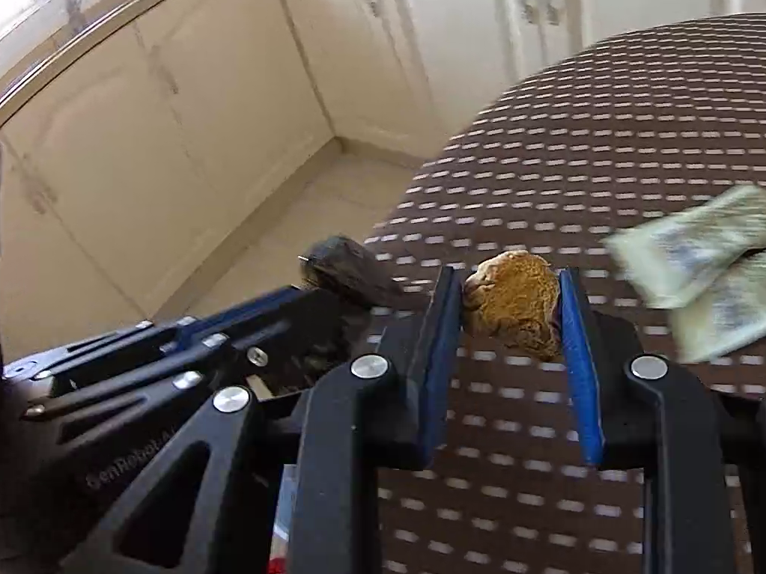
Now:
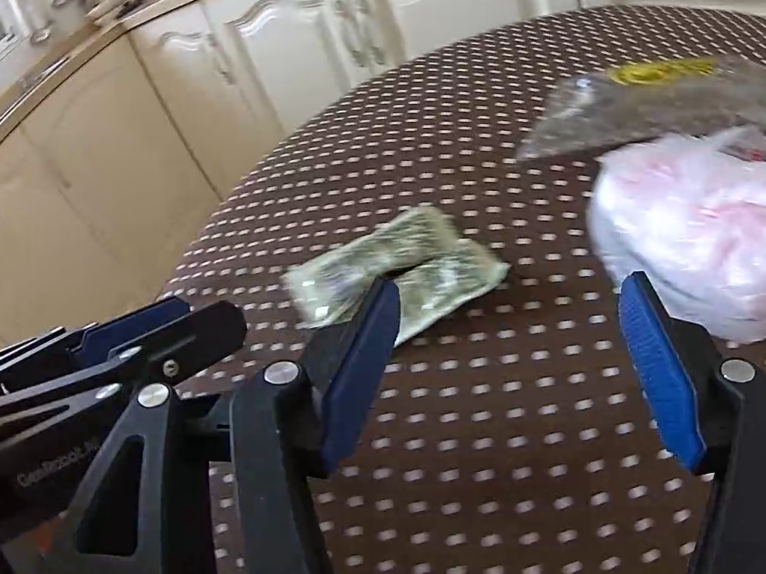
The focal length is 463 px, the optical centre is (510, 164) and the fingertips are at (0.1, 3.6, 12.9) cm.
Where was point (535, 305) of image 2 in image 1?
out of view
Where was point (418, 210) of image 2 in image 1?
[749, 188]
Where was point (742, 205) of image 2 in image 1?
out of view
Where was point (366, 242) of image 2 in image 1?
[706, 214]
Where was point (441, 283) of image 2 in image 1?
out of view
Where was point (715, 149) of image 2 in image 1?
out of view
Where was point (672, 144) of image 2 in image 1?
out of view
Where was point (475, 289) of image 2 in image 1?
out of view
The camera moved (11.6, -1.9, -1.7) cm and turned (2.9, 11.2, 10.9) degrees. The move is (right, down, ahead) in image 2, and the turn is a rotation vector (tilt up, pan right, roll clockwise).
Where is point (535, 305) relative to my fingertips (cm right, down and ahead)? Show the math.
Match in image 1: out of view, so can't triangulate
Depth by eye ≈ 17.9 cm
Right of the camera ≈ 1.0 cm
Down from the camera ≈ 5.7 cm
From the fingertips = (right, down, depth) - fingertips = (1.0, 5.7, 17.9) - (0.1, 3.6, 12.9) = (0.9, 2.1, 5.0) cm
Would the fingertips close on that exact spot? no
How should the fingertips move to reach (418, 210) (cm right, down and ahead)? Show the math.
Match in image 1: (749, 188)
Lens distortion: too large to triangulate
Depth by eye ≈ 22.3 cm
Right of the camera = (x - centre x) * depth / focal length = (418 - 510) * 22.3 / 463 = -4.4 cm
Down from the camera = (y - centre y) * depth / focal length = (210 - 164) * 22.3 / 463 = 2.2 cm
From the fingertips = (right, down, depth) - fingertips = (-4.4, 2.2, 22.3) - (0.1, 3.6, 12.9) = (-4.5, -1.4, 9.4) cm
Would the fingertips close on that exact spot? no
